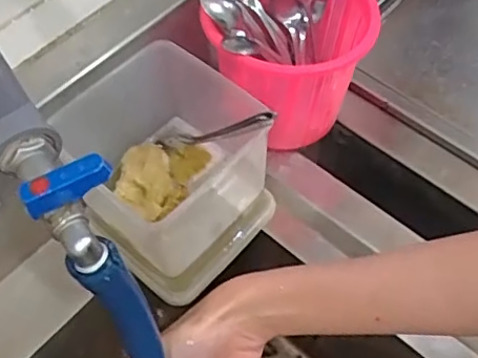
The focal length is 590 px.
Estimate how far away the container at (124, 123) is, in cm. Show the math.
Edge pixels: (91, 86), (238, 256)
Actual size ≈ 20.2 cm
Size in the image = sqrt((238 - 91)^2 + (256 - 86)^2) = 225 px
Depth = focal length * actual size / size in the image = 590 * 20.2 / 225 = 53.0 cm
